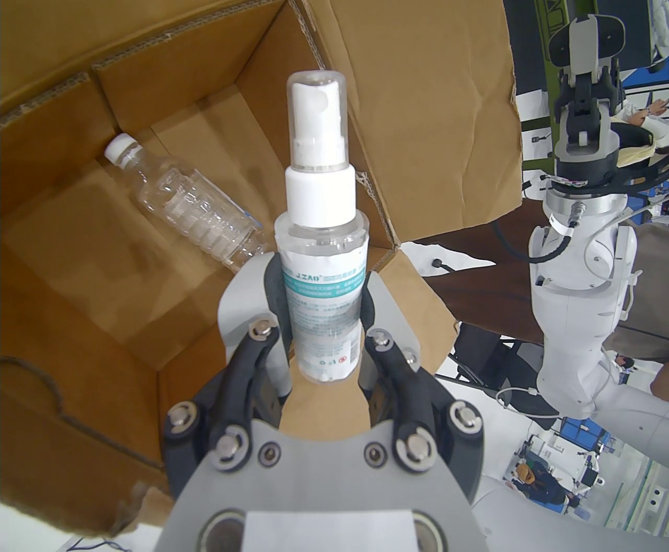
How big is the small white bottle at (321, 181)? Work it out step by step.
Actual size ≈ 13.9 cm
Opposite edges: (321, 71), (321, 381)
Size in the image = 381 − 71 = 310 px
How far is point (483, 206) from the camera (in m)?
0.232
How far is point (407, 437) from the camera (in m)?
0.060
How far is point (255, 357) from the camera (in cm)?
8.3
